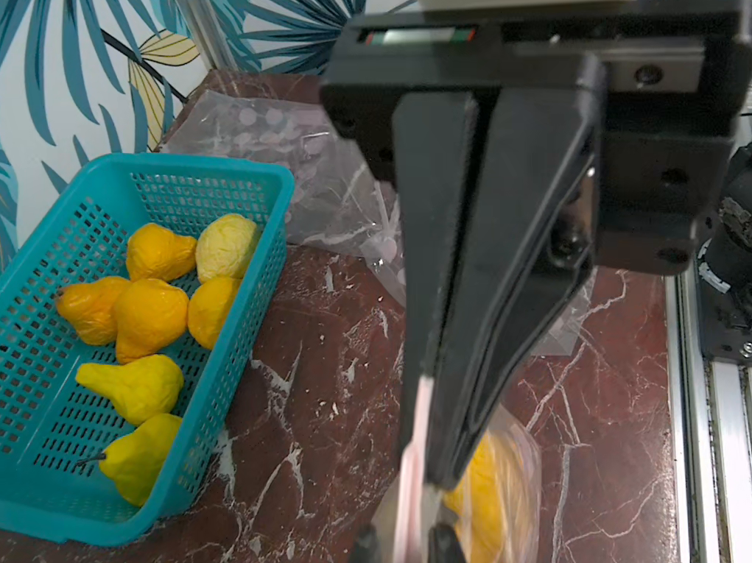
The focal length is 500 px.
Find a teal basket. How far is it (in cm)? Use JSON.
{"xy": [21, 436], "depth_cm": 49.2}
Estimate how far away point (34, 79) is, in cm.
59.0
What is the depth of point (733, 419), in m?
0.443
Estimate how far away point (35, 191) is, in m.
0.605
